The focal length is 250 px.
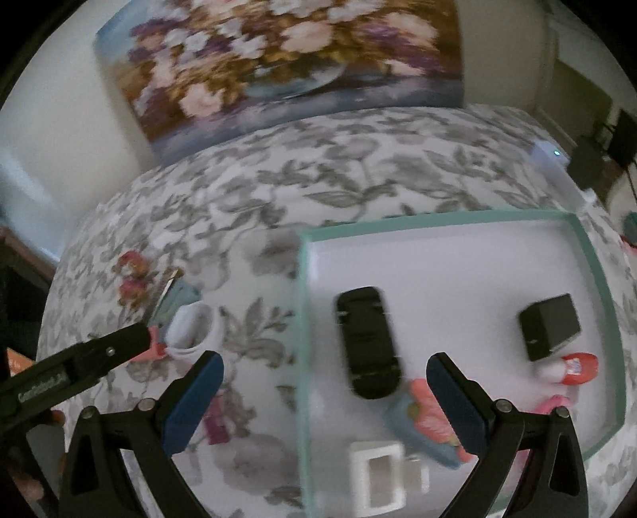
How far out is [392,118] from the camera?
11.81 inches

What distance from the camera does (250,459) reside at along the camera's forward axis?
0.496ft

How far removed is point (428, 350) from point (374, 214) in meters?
0.13

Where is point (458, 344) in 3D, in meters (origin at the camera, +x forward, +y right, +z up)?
(0.158, 0.101, -0.047)

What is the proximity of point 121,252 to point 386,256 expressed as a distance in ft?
1.34

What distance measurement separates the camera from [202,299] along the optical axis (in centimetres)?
22.7

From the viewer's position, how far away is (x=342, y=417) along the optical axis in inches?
6.08

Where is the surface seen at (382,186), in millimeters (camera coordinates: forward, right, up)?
(239, 63, 99)

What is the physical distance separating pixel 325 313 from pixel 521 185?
279 mm

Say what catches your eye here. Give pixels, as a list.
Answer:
- tray (597, 263)

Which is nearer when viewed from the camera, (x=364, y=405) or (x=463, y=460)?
(x=463, y=460)

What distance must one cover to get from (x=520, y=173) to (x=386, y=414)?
1.042 feet

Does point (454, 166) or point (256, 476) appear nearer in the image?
point (256, 476)

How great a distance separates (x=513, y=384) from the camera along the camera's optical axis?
0.13 meters

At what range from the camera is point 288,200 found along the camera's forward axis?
0.841ft

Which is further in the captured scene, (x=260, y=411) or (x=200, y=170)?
(x=200, y=170)

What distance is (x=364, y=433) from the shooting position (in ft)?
0.48

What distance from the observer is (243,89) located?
29.3 cm
